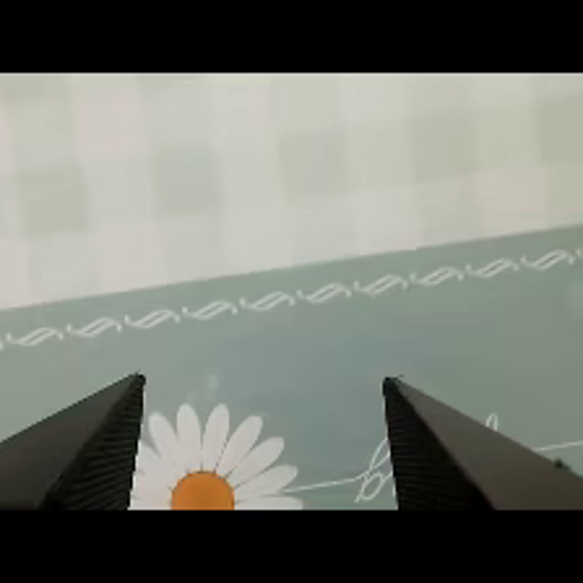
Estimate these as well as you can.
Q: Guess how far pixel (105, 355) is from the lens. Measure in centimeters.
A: 36.1 cm
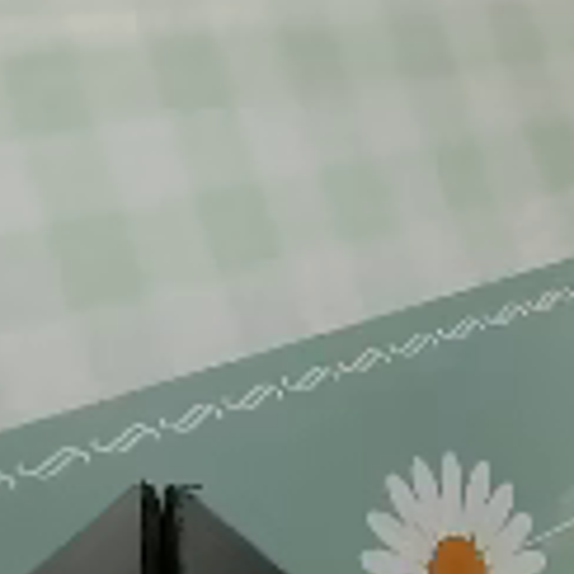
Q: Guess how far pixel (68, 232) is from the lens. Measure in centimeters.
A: 46.9 cm
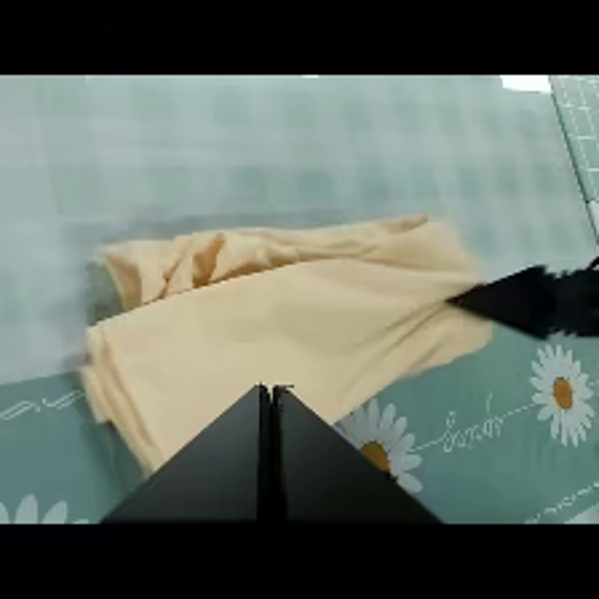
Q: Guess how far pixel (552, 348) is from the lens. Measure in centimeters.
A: 76.1 cm
